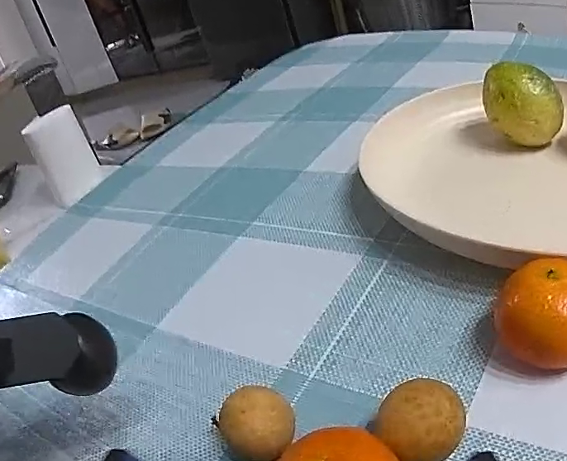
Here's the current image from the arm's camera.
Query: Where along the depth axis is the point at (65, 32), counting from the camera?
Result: Roughly 283.9 cm from the viewpoint.
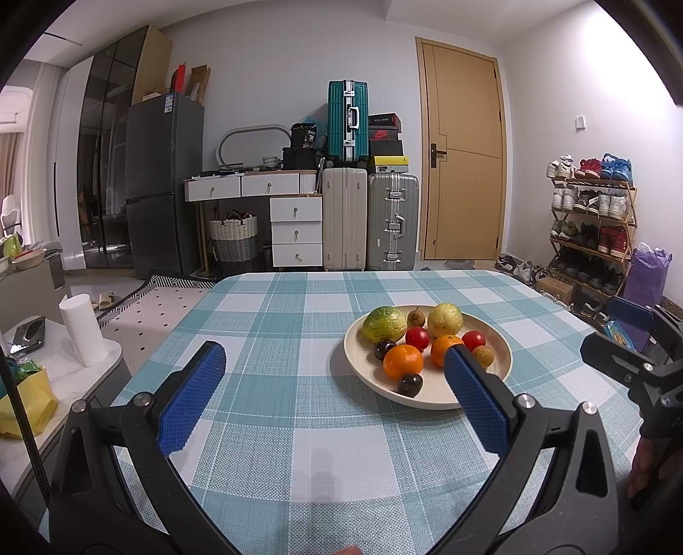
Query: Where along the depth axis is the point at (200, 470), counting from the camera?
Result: Roughly 13.6 cm from the viewpoint.
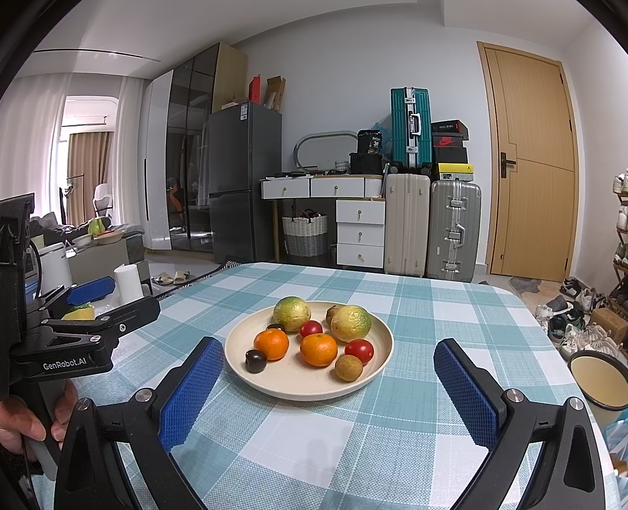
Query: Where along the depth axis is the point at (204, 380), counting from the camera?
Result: Roughly 7.8 cm from the viewpoint.
